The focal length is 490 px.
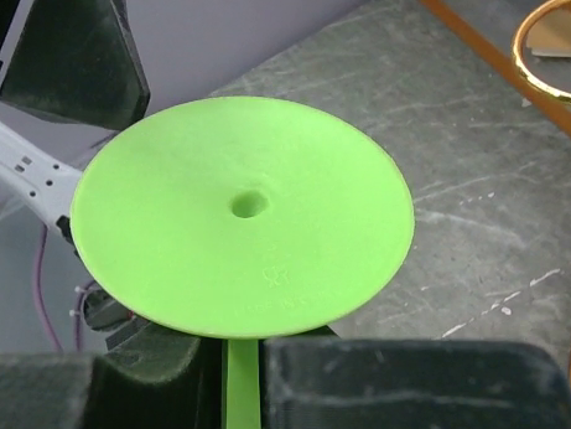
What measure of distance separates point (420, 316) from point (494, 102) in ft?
0.929

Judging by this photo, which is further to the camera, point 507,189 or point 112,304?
point 112,304

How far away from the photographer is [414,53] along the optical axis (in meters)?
0.668

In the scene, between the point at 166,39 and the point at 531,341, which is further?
the point at 166,39

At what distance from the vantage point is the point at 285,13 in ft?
2.437

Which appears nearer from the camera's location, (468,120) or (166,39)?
(468,120)

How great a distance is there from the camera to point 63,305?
61.1 cm

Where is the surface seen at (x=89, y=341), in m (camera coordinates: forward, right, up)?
(0.566, -0.230, -0.149)

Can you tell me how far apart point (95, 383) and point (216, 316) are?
0.181 feet

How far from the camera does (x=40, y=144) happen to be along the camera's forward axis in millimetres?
743

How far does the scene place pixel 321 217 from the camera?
10.5 cm

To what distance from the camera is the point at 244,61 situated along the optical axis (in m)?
0.772

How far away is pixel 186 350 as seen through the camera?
3.06 inches

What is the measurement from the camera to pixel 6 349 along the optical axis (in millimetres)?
601

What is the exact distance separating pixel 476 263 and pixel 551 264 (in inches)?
2.58

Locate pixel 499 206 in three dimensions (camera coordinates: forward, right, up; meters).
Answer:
(0.505, 0.220, 0.008)

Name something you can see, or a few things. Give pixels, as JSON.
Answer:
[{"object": "stem", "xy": [244, 422]}]

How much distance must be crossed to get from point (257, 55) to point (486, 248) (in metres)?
0.474
